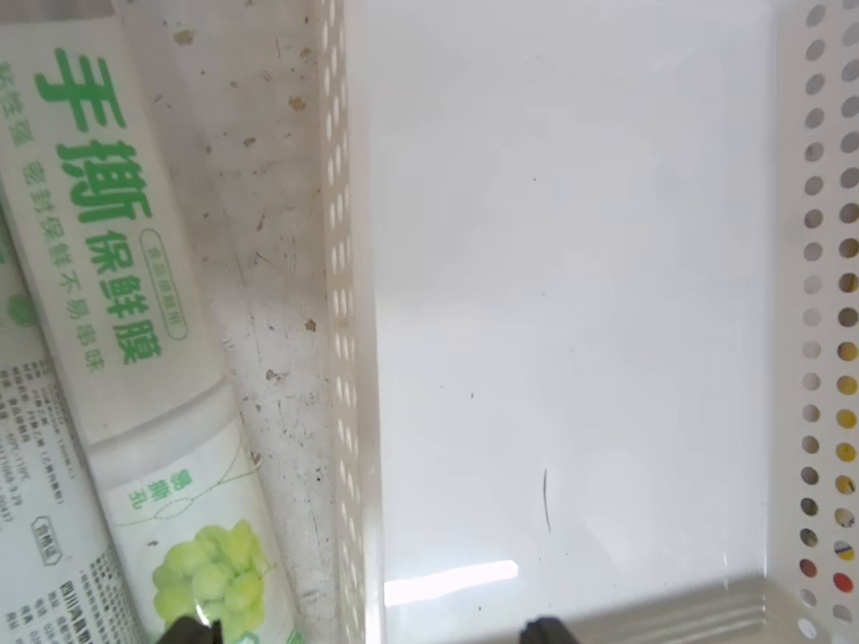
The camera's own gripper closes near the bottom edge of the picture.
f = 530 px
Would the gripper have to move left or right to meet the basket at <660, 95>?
right

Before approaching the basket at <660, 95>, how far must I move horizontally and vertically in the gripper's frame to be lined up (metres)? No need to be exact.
right: 0.14 metres and up: 0.07 metres

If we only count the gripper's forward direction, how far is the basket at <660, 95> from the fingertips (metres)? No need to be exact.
roughly 0.21 metres

